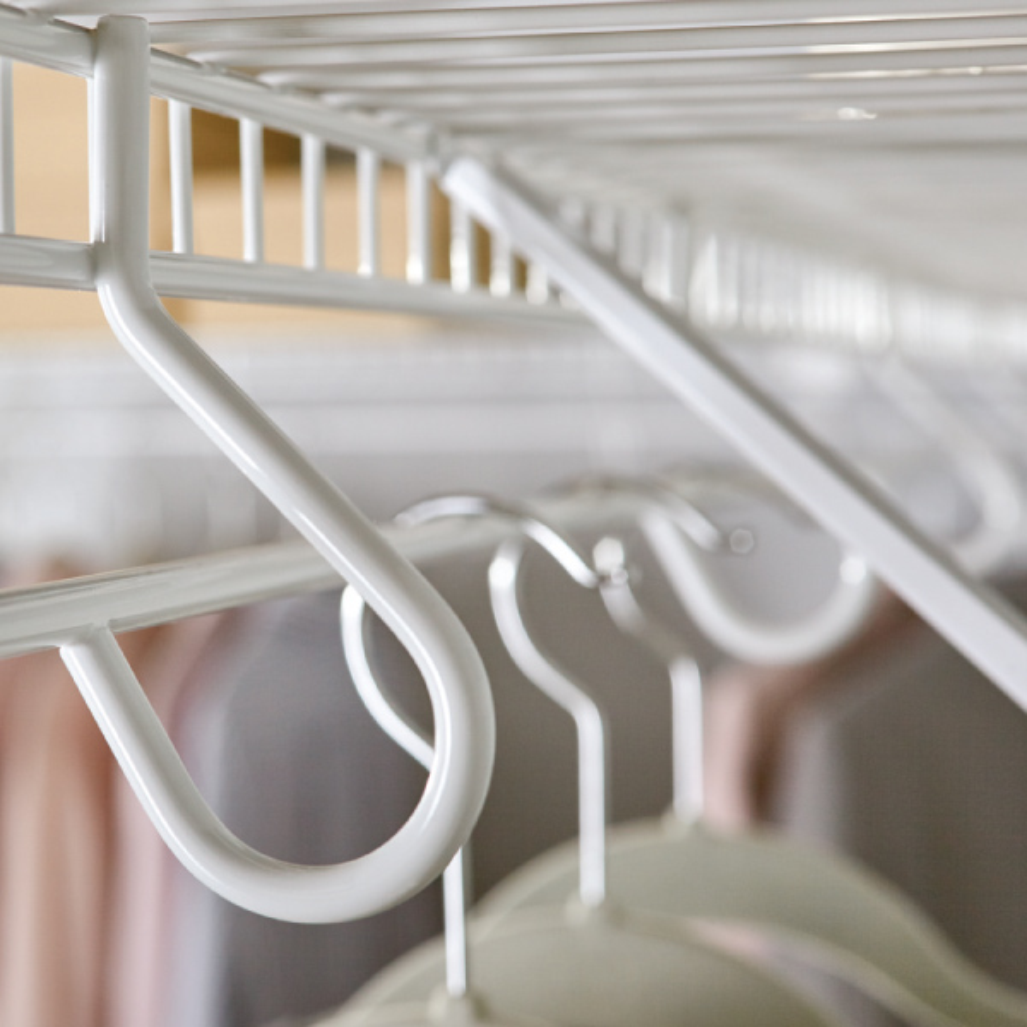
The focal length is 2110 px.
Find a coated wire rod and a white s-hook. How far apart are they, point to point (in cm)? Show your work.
Coated wire rod: pixel (180, 175), depth ≈ 32.9 cm
White s-hook: pixel (308, 517), depth ≈ 28.9 cm
Gap across the image ≈ 5.8 cm
Depth gap = 32.9 − 28.9 = 4.0 cm
Straight-line distance = √(gap across the image² + depth gap²) = √(5.8² + 4.0²) = 7.0 cm
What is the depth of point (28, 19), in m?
0.29
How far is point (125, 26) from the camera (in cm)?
29.8
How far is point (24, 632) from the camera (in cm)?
27.7
